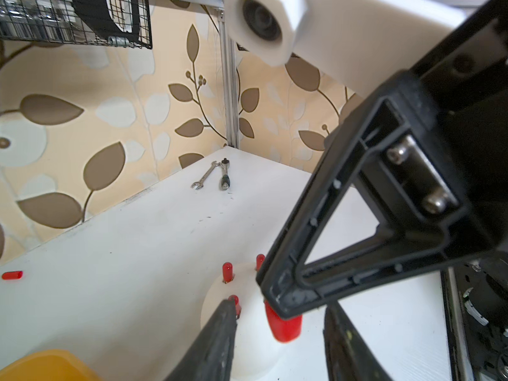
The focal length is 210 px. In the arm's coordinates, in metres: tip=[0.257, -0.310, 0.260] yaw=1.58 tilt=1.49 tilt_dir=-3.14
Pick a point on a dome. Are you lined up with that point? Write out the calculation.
Dome: at (250, 350)
Where the gripper would land if lowered vertically: (280, 309)
Offset right in the image ≈ -0.023 m
Offset up in the image ≈ 0.053 m, ignoring height (the point only appears below the landing spot because of the viewpoint)
Image right, in the arm's axes = (cos(yaw), sin(yaw)) = (cos(1.58), sin(1.58)) = (-0.009, 1.000)
Image up, in the arm's axes = (-sin(yaw), cos(yaw)) = (-1.000, -0.009)
Move = offset right × image right + offset up × image up = -0.023 × (-0.009, 1.000) + 0.053 × (-1.000, -0.009) = (-0.053, -0.023) m
New position = tip + move = (0.257, -0.310) + (-0.053, -0.023) = (0.204, -0.333) m
Distance to move = √((-0.053)² + (-0.023)²) = 0.058 m
Lined up (within 0.02 m)? 0.058 ≥ 0.02, so no
